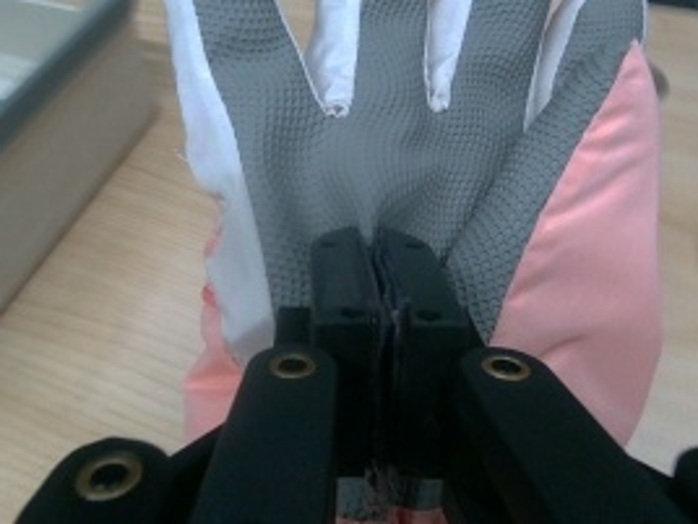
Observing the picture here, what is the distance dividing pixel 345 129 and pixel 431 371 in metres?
0.075

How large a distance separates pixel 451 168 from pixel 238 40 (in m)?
0.061

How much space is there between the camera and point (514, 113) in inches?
5.99

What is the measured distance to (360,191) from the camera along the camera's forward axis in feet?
0.438

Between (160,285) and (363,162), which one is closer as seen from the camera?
(363,162)

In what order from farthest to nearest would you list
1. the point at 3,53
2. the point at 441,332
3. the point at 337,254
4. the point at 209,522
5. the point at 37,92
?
the point at 3,53 → the point at 37,92 → the point at 337,254 → the point at 441,332 → the point at 209,522

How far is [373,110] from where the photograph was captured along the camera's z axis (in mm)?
140

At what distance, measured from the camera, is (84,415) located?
0.792 feet

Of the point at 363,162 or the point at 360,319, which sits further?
the point at 363,162

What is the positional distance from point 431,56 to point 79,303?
0.694 ft

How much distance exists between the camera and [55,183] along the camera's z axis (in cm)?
27.4

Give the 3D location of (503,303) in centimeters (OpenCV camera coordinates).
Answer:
(3.2, 0.9, 12.0)

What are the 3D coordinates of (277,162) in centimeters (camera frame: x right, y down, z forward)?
(-1.6, -2.2, 12.5)

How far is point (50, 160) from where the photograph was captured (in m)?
0.264

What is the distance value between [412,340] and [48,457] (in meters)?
0.217

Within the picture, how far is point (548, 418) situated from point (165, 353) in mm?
224

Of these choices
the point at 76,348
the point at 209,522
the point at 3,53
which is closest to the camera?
the point at 209,522

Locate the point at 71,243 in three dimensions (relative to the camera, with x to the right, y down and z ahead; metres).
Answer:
(-0.149, -0.010, 0.293)

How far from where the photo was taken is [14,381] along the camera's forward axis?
0.818 ft

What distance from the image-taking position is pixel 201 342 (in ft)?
0.858

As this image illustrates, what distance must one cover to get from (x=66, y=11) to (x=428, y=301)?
1.124 ft

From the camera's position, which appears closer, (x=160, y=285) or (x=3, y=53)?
(x=160, y=285)

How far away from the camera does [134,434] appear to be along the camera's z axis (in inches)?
9.35
